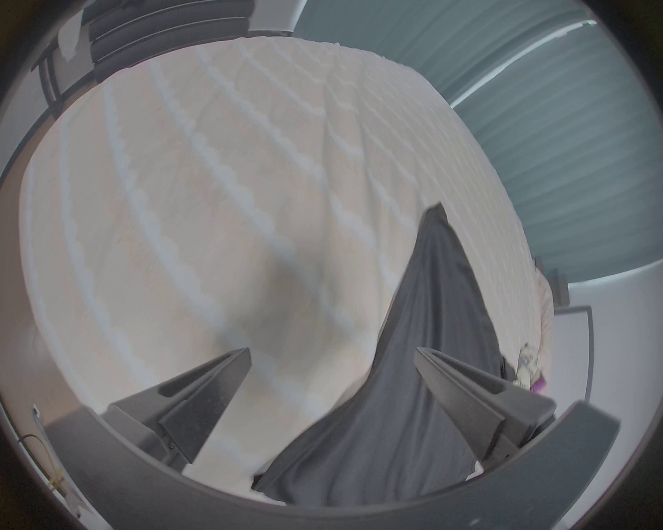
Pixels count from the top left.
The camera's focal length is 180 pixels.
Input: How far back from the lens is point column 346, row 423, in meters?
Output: 0.132m
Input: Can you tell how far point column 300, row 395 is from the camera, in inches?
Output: 5.0in
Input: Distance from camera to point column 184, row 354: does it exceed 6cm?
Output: Yes
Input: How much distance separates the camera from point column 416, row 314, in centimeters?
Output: 18.9cm
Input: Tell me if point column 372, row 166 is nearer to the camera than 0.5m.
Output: Yes
